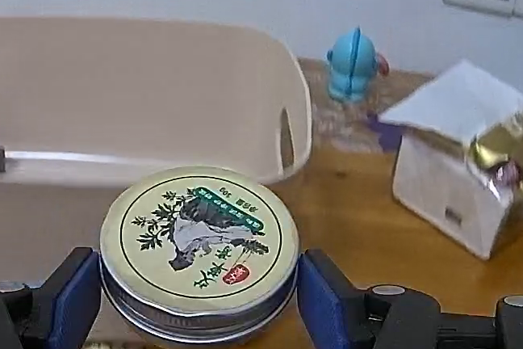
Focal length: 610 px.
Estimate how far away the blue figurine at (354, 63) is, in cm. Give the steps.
True size ~ 6.6 cm
Edges: (327, 91), (373, 45)
Apparent size = sqrt((373 - 327)**2 + (91 - 45)**2) = 65 px
Distance from the camera = focal length * true size / apparent size = 610 * 6.6 / 65 = 61.9 cm
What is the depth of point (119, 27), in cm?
42.2
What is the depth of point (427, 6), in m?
0.628
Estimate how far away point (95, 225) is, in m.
0.252
